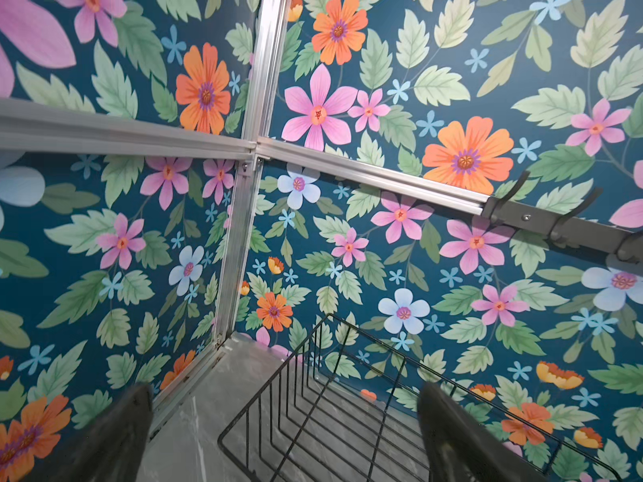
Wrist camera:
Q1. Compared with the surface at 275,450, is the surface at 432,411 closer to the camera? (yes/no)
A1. yes

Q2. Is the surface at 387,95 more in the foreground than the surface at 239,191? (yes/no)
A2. yes

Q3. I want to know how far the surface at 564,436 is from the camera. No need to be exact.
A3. about 516 millimetres

